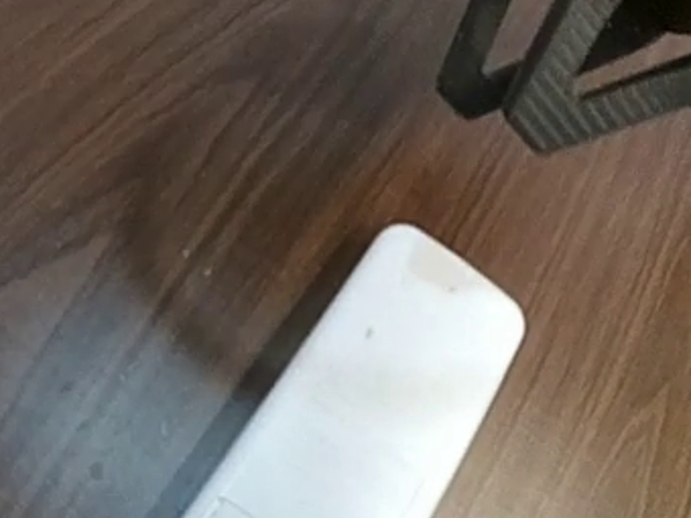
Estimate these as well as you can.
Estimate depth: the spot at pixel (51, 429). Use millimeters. 163 mm
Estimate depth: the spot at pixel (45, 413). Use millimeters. 164 mm
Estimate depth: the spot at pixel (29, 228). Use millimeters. 184 mm
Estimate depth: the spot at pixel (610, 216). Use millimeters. 262 mm
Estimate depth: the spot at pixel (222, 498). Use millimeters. 153 mm
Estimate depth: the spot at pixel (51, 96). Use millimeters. 205 mm
